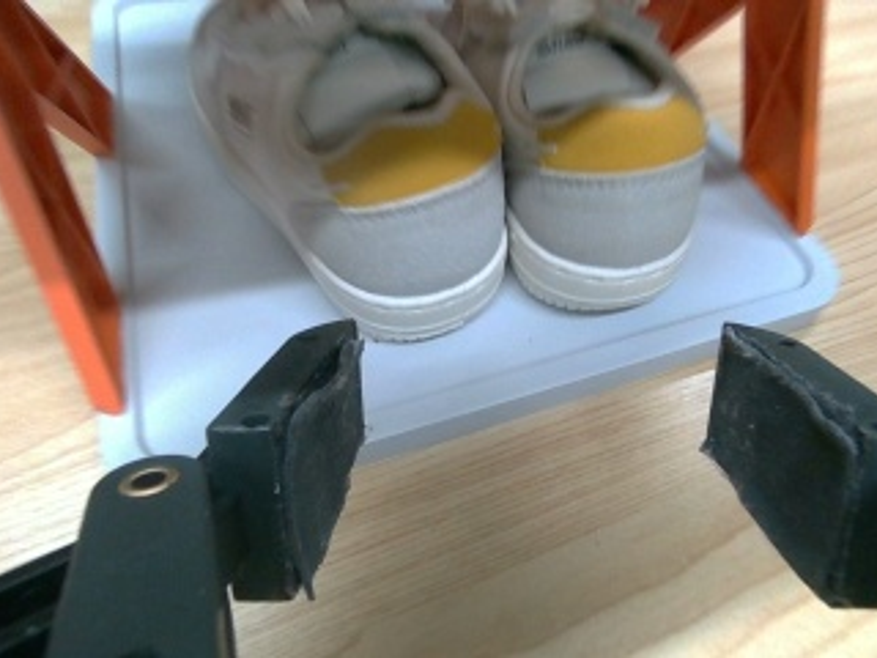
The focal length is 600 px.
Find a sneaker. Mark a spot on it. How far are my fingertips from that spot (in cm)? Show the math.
Where the fingertips would meet: pixel (530, 368), depth ≈ 11.4 cm
Sneaker: pixel (590, 94), depth ≈ 15.8 cm
Ahead = object depth − fingertip depth = 15.8 − 11.4 = 4.4 cm
Right of the fingertips ≈ 2.0 cm
Down from the fingertips ≈ -7.0 cm
Total distance = √(ahead² + right² + down²) = √(4.4² + 2.0² + (-7.0)²) = 8.5 cm
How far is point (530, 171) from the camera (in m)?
0.161
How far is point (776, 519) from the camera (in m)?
0.083
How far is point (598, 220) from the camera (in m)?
0.160
